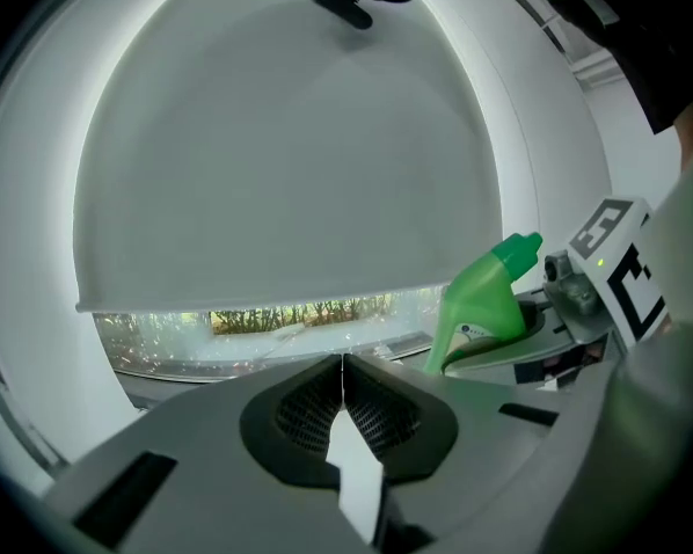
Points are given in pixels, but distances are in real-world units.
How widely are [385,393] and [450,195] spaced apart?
280 millimetres

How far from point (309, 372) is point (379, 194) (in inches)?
8.09

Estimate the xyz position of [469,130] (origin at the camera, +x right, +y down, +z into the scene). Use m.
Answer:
(0.232, -0.271, 0.226)

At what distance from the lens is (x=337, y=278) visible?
0.210 metres

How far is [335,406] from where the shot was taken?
3.80 inches

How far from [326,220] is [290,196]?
5.0cm

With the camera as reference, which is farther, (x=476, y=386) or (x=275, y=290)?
(x=275, y=290)

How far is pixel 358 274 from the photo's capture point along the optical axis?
21.5cm

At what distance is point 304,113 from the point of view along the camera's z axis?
0.541 feet

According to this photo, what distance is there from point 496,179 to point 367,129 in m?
0.275

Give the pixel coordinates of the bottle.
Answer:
(488,306)

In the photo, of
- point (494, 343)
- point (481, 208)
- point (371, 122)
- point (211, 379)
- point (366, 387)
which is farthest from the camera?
point (211, 379)

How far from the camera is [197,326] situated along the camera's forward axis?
395 millimetres

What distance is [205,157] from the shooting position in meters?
0.147

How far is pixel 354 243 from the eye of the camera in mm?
208

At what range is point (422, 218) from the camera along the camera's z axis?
0.226 meters

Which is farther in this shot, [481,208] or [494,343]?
[481,208]

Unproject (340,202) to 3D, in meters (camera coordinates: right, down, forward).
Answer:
(-0.007, -0.088, 0.196)
